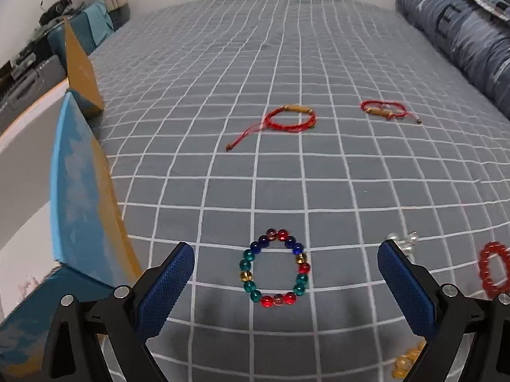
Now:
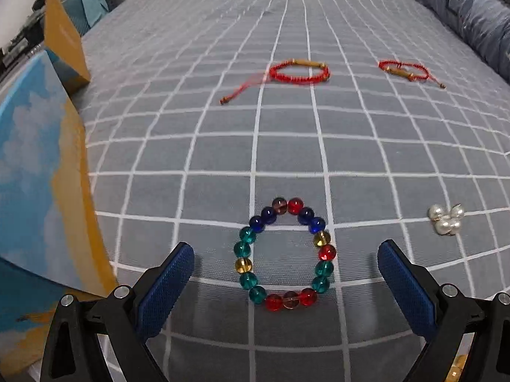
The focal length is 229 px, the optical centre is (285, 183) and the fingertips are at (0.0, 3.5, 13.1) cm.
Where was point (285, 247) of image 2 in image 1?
[275, 263]
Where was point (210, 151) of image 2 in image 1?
[220, 191]
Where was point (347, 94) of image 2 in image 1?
[329, 139]
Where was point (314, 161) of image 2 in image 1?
[297, 200]
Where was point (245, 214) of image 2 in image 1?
[247, 240]
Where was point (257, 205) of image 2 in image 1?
[255, 234]
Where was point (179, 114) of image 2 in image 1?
[193, 157]
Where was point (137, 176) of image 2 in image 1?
[163, 209]
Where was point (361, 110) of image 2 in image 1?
[339, 154]
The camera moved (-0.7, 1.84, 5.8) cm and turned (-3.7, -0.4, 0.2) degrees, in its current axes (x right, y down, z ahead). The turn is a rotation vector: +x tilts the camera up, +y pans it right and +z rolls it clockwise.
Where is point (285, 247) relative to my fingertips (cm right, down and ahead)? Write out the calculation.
In image 1: (275, 263)
Lens distortion: small
Corrected for the turn = (275, 263) rotated by (3.7, 0.4, -0.2) degrees = (277, 247)
Parallax in x = 277 - 285 = -8 px, too small to triangulate
Depth: about 13.1 cm
Right of the camera = (x - centre x) * depth / focal length = (285 - 285) * 13.1 / 229 = 0.0 cm
Down from the camera = (y - centre y) * depth / focal length = (247 - 183) * 13.1 / 229 = 3.7 cm
From the fingertips = (right, down, depth) - fingertips = (0.0, 3.7, 13.1) - (0.0, 3.5, 13.1) = (0.0, 0.2, 0.0) cm
Between the fingers? yes
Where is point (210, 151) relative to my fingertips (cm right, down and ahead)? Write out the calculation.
In image 1: (220, 191)
Lens distortion: too large to triangulate
Depth: about 16.7 cm
Right of the camera: about -5.7 cm
Down from the camera: about -2.4 cm
From the fingertips = (right, down, depth) - fingertips = (-5.7, -2.4, 16.7) - (0.0, 3.5, 13.1) = (-5.7, -5.9, 3.6) cm
Between the fingers? no
